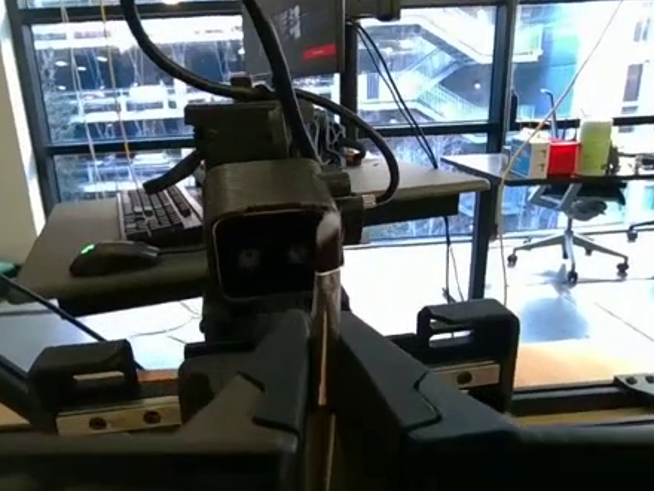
Query: is point (617, 91) closer than 7 metres to the camera
Return a boolean.
Result: true
Query: Is point (431, 348) further back in the scene than point (461, 23)? Return a boolean.
Result: false
Query: Depth estimate for point (333, 308), please.
Result: Somewhere near 0.10 metres.
Query: camera to point (507, 369) distance pls
Result: Depth: 0.20 metres.
Query: what's the real distance point (507, 369) to point (333, 308)
Result: Looks like 0.13 metres.
Query: What depth would a depth sensor at the camera report for point (92, 174)?
Result: Estimated at 3.12 metres.
